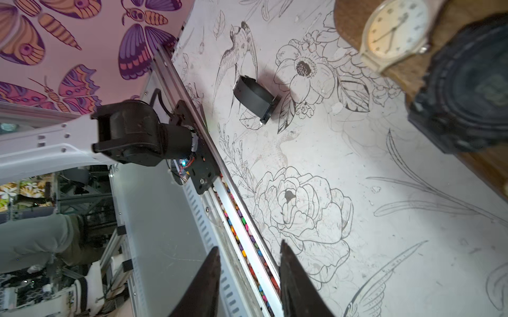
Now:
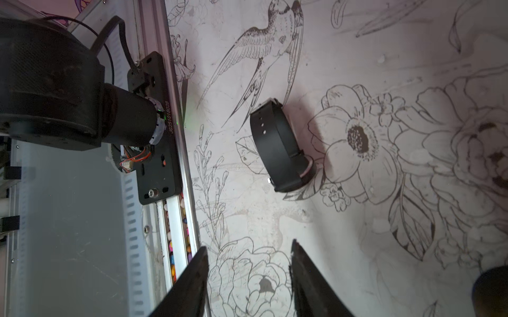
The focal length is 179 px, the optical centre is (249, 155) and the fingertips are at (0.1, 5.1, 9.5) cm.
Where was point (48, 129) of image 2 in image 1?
[139, 150]
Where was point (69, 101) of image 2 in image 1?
[148, 133]
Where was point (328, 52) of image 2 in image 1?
[268, 35]
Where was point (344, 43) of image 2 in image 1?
[275, 24]
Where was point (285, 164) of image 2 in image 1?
[266, 107]
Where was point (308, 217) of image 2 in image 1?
[295, 133]
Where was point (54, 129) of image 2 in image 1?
[141, 150]
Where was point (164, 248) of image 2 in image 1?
[222, 216]
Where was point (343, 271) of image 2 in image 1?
[329, 151]
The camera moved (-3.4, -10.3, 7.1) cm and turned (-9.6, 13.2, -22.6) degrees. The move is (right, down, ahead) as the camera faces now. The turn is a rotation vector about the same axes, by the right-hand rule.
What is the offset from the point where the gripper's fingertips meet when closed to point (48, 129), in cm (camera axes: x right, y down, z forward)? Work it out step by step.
In image 1: (139, 150)
Lens distortion: small
Without the rotation = (139, 150) rotated by (9.6, -13.2, 22.6) degrees = (86, 54)
Parallax in y = 54 - 129 = -75 px
Pixels from centre = 54 - 155 = -101 px
Depth = (focal length * move down - pixels from centre * move ahead) / parallax = (179 * (-10.3) - (-101) * 7.1) / (-75) = (-1843.7 - (-717.1)) / (-75) = -1126.6 / (-75) = 15.0 cm
Right of the camera ~ -16.9 cm
Down from the camera ~ -2.0 cm
From the fingertips = (right, down, depth) - fingertips = (-16.9, -2.0, 15.0) - (0.1, 5.1, 9.5) = (-17.0, -7.1, 5.5) cm
Would the fingertips close on that exact spot? no
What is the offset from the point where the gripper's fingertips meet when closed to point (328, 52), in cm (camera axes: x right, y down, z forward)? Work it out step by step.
In image 1: (268, 35)
Lens distortion: small, but non-square pixels can throw off triangulation
Depth ~ 16.9 cm
Right of the camera ~ 7.5 cm
Down from the camera ~ -9.1 cm
From the fingertips = (right, down, depth) - fingertips = (7.5, -9.1, 16.9) - (0.1, 5.1, 9.5) = (7.4, -14.2, 7.4) cm
Would the fingertips close on that exact spot? no
